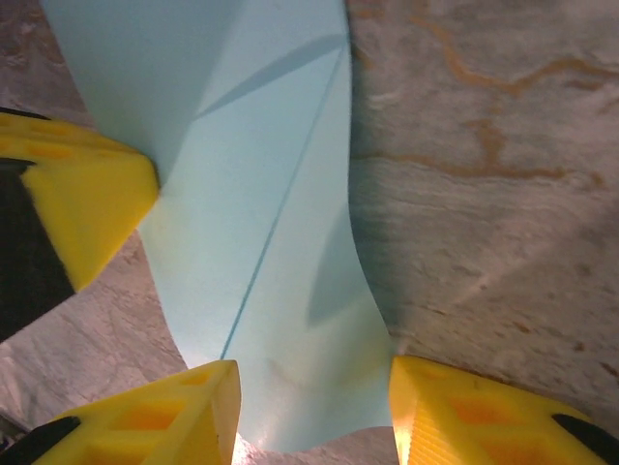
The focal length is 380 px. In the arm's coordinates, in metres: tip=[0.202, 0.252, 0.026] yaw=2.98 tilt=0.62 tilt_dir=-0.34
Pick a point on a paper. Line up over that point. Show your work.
Paper: at (230, 91)
Going straight down, the gripper lands at: (337, 353)
Gap right in the picture ~ -0.030 m
Gap up in the picture ~ 0.067 m
Picture right, in the arm's axes = (cos(yaw), sin(yaw)) = (cos(2.98), sin(2.98)) = (-0.987, 0.161)
Picture up, in the arm's axes = (-sin(yaw), cos(yaw)) = (-0.161, -0.987)
Move = gap right * picture right + gap up * picture up = -0.030 * (-0.987, 0.161) + 0.067 * (-0.161, -0.987) = (0.019, -0.071) m
Target = tip + move = (0.202, 0.252) + (0.019, -0.071) = (0.221, 0.181) m
Distance to move = sqrt(0.019**2 + (-0.071)**2) = 0.073 m
Lined up before moving (within 0.02 m)? 0.073 >= 0.02, so no
